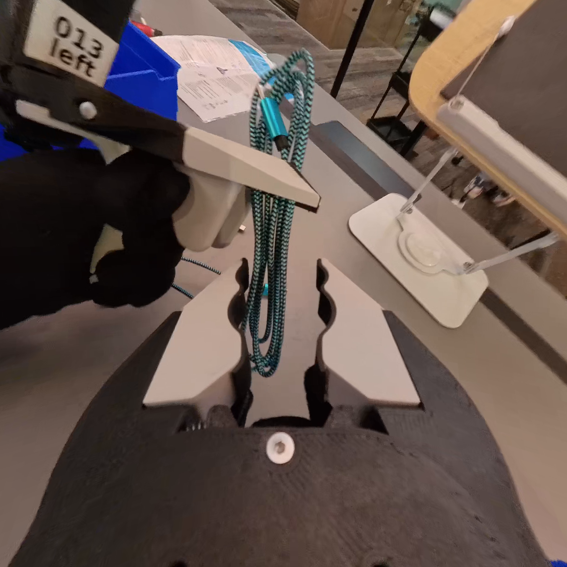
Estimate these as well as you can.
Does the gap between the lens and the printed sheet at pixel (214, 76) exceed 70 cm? No
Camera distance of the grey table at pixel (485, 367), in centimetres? Approximately 32.2 cm.
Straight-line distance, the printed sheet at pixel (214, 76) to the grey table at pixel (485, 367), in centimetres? I'd say 69.0 cm.
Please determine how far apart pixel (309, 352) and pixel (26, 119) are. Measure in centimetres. It comes to 27.6 cm.
